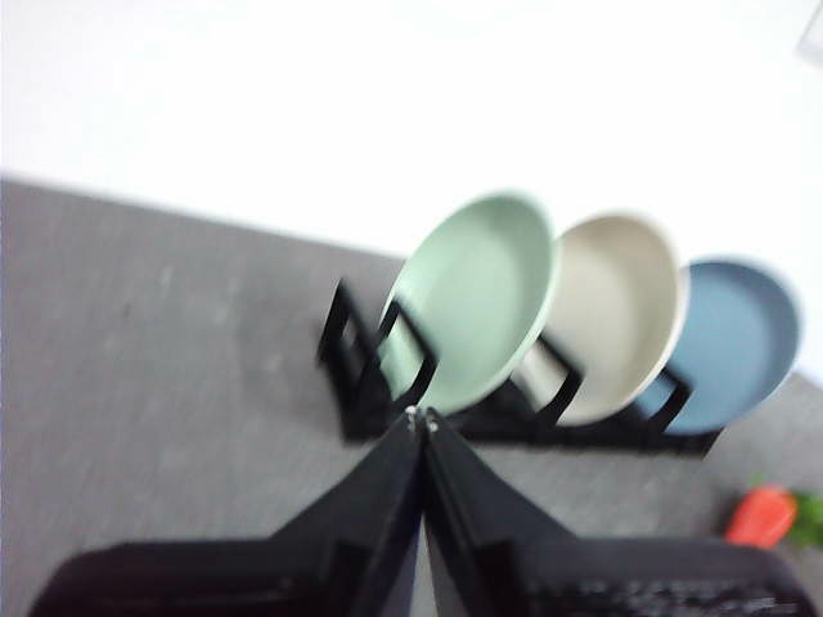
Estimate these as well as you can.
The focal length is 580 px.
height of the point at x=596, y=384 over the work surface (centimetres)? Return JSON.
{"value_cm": 6.7}
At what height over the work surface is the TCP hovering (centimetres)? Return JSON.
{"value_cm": 19.8}
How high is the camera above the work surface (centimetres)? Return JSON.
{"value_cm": 27.1}
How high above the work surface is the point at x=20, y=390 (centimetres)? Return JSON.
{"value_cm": 0.0}
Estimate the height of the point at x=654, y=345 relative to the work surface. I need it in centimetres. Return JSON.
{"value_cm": 12.6}
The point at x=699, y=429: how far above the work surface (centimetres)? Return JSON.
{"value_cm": 4.1}
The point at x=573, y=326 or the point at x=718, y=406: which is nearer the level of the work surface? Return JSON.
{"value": "point at x=718, y=406"}
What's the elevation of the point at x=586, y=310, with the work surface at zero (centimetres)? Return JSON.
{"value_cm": 10.8}
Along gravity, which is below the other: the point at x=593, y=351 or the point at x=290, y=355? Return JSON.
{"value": "point at x=290, y=355"}
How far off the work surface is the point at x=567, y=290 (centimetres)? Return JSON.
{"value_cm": 11.2}
